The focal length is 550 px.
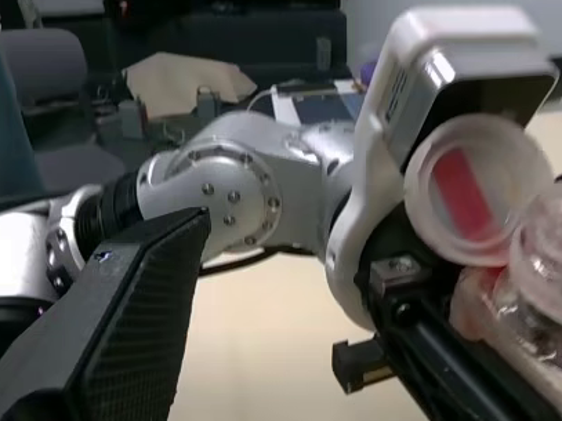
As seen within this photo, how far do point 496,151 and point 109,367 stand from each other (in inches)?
4.61

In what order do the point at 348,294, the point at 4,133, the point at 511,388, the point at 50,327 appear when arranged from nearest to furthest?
1. the point at 50,327
2. the point at 511,388
3. the point at 348,294
4. the point at 4,133

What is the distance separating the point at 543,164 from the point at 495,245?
0.026m

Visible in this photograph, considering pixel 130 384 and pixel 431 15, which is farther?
pixel 431 15

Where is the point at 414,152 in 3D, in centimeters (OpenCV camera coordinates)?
(3.8, -1.6, 15.0)

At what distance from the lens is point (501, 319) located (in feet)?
0.427

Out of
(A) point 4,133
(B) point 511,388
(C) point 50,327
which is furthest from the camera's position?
(A) point 4,133

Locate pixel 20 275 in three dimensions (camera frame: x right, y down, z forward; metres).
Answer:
(-0.127, 0.031, 0.283)

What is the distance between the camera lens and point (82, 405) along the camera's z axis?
6.1 centimetres

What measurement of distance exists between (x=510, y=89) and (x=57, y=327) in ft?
0.394

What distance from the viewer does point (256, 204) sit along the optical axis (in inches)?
9.70

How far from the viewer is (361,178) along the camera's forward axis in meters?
0.180

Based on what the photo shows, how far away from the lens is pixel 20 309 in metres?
0.276

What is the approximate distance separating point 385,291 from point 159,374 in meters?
0.092

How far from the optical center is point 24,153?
933 mm

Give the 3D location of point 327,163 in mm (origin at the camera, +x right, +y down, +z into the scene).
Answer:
(21, -20, 234)

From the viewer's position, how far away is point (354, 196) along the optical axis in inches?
7.44

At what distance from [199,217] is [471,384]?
0.075 meters

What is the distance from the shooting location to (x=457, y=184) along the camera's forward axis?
0.485ft

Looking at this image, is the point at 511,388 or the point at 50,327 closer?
the point at 50,327

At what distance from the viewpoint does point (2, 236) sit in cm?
29.4

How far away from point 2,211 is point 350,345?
0.745ft

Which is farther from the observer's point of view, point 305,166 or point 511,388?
point 305,166
